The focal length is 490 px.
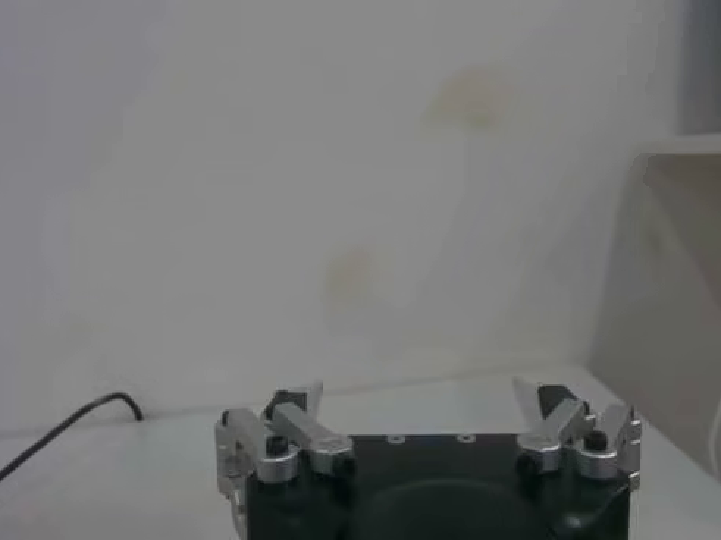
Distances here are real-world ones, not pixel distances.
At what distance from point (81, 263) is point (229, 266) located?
0.148m

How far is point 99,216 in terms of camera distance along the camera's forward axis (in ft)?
1.684

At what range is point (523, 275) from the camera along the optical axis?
54.6 cm

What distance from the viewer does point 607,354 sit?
572 millimetres

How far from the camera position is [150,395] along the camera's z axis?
0.552 metres

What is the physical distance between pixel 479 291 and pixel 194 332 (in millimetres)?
318

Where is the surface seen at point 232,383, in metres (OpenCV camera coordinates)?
(-0.141, 0.127, 0.555)

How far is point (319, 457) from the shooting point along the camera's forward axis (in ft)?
0.484

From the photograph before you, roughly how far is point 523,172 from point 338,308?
253mm

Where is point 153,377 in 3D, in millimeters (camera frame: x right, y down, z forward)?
(-225, 118, 549)

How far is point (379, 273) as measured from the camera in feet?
1.761

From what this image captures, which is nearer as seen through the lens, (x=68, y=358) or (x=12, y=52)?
(x=12, y=52)

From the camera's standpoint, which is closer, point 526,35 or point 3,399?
point 526,35

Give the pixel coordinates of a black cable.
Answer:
(52, 433)

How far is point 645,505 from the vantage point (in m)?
0.335

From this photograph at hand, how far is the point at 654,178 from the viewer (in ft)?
1.739

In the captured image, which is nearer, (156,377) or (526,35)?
(526,35)

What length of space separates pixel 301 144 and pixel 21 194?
0.922 ft
